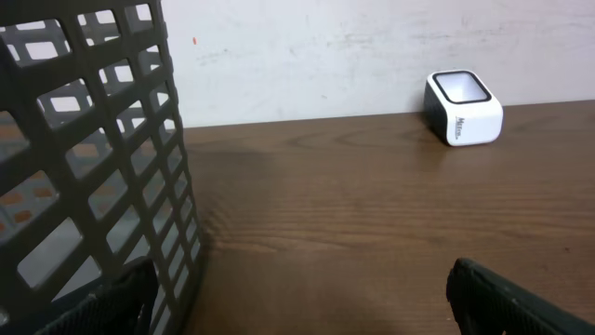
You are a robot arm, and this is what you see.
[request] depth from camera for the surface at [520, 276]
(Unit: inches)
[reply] About 10.8 in.
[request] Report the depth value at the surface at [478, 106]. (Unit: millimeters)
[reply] About 442 mm.
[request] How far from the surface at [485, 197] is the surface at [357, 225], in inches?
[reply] About 6.7 in.
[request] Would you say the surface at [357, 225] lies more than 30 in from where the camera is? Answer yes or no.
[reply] No.
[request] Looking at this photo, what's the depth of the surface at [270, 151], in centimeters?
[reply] About 50.0 cm.
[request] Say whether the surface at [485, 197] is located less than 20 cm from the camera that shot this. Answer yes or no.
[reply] No.
